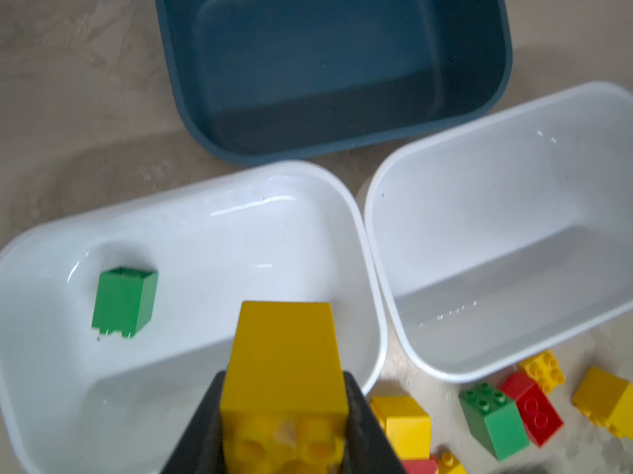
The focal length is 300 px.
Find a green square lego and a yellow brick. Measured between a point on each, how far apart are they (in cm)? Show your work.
Green square lego: at (493, 416), depth ≈ 25.2 cm
Yellow brick: at (403, 420), depth ≈ 24.2 cm
Difference in the image plane ≈ 7.9 cm
Depth difference = 25.2 - 24.2 = 1.0 cm
Straight-line distance = √(difference in the image plane² + depth difference²) = √(7.9² + 1.0²) = 8.0 cm
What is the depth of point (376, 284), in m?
0.203
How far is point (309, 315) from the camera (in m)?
0.099
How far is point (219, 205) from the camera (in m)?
0.248
